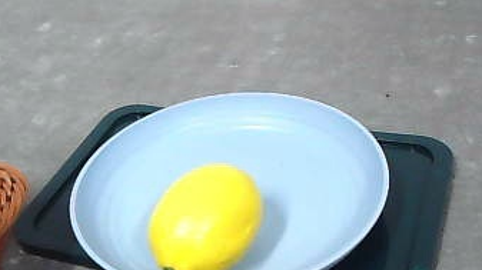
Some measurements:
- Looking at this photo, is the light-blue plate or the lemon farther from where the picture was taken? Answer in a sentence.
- Looking at the light-blue plate and the lemon, the one further back is the light-blue plate.
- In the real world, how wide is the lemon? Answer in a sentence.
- The span of the lemon from edge to edge is 73 mm.
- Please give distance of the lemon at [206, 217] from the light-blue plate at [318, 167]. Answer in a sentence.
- Taking depth into account, the lemon at [206, 217] and the light-blue plate at [318, 167] are 113 mm apart.
